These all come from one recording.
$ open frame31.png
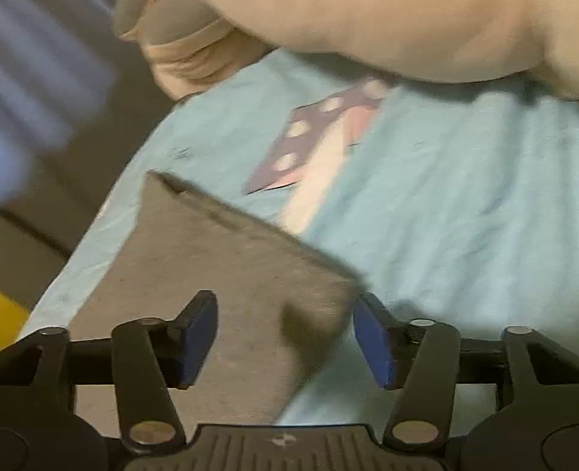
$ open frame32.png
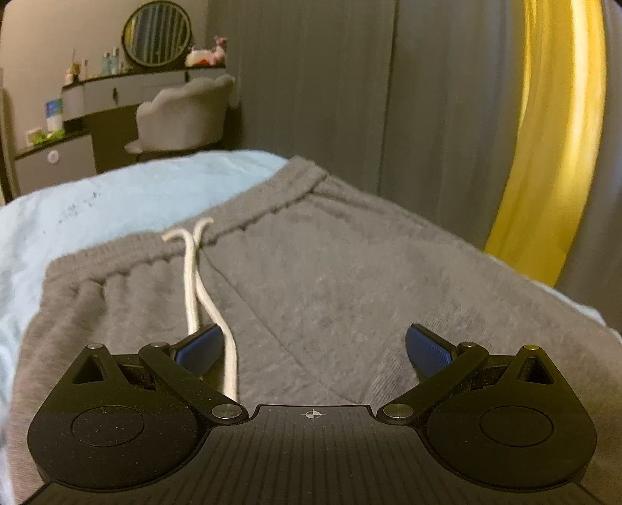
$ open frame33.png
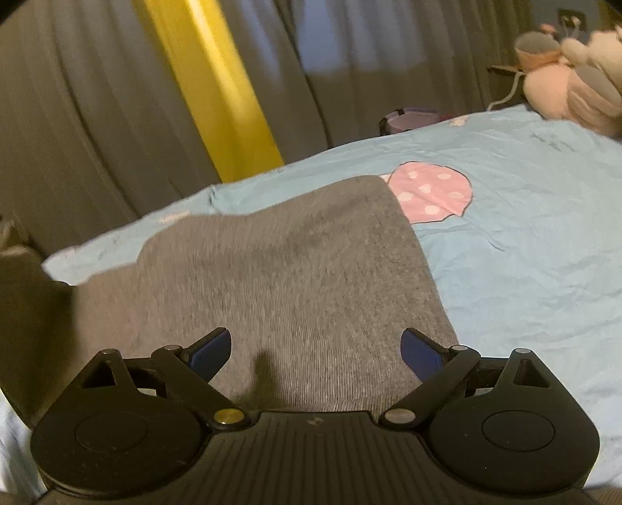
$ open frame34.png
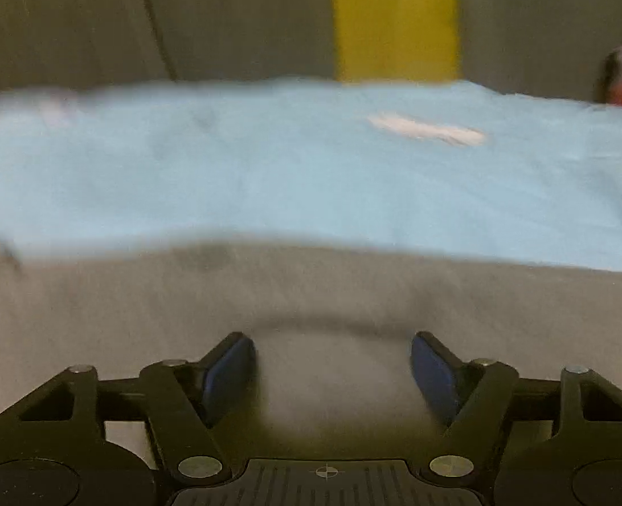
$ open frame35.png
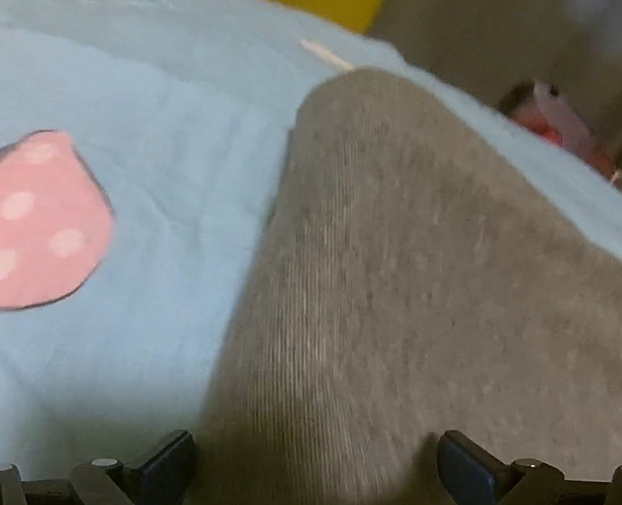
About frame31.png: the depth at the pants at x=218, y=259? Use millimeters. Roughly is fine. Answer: 254mm
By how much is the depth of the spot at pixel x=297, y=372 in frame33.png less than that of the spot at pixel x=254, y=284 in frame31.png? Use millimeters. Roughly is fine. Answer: 68mm
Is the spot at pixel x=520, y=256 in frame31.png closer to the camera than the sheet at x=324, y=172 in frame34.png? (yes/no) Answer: Yes
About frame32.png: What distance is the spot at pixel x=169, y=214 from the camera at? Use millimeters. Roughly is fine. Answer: 318mm
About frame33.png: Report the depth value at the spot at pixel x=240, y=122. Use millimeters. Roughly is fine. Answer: 1024mm
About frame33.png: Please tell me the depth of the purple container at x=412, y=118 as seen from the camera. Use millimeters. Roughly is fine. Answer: 1009mm
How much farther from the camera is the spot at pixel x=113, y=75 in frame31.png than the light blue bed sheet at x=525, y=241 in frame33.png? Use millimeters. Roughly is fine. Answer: 962mm
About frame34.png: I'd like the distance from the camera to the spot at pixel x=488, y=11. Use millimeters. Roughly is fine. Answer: 842mm
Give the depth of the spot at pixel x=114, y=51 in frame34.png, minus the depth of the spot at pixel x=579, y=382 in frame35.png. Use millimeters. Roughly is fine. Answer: 837mm
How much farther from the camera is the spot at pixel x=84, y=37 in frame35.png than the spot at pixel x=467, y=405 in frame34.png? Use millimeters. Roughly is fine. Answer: 210mm
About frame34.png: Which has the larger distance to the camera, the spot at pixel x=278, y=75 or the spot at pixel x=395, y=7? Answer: The spot at pixel x=278, y=75
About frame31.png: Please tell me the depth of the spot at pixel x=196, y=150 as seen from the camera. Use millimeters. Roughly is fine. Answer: 421mm
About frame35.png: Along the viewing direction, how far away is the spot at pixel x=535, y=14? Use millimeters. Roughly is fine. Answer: 999mm
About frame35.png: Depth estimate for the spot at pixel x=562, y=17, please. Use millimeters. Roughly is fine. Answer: 991mm
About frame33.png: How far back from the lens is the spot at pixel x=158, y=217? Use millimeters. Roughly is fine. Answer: 477mm
